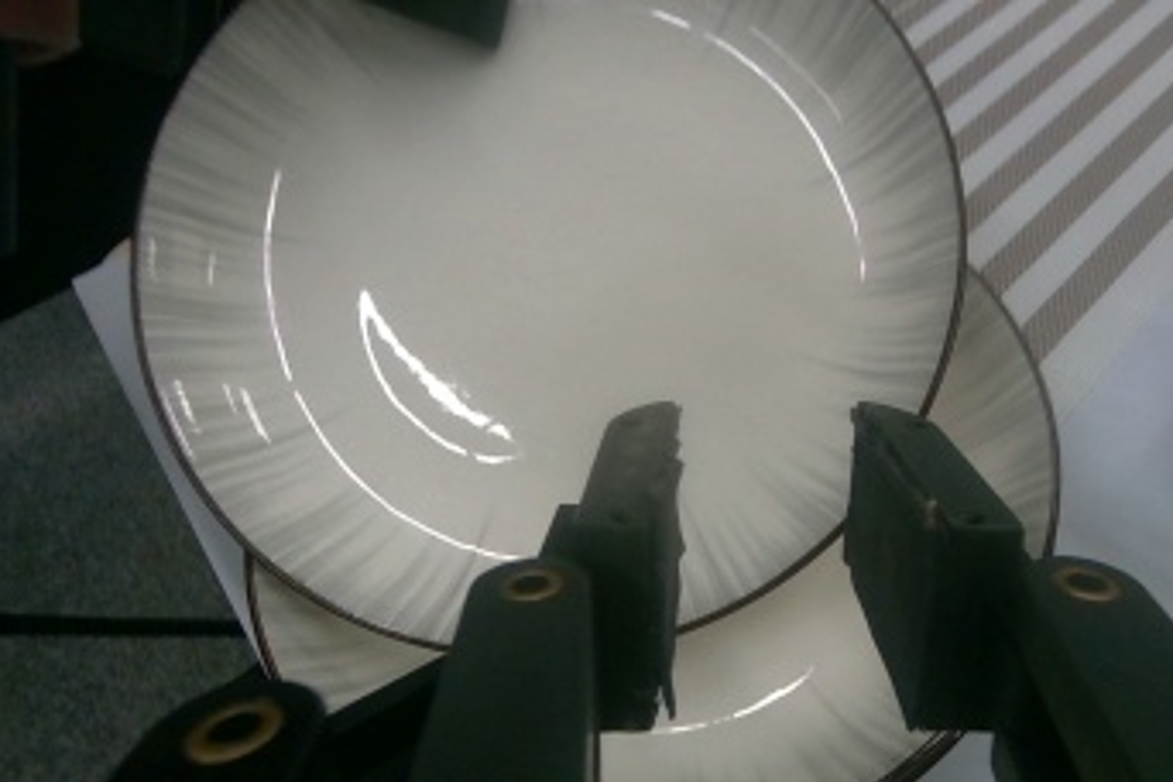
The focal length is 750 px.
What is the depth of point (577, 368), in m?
0.184
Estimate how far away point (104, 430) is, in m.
1.113
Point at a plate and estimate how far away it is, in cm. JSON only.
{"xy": [485, 248], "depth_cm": 19.3}
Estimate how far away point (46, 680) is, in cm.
88.6
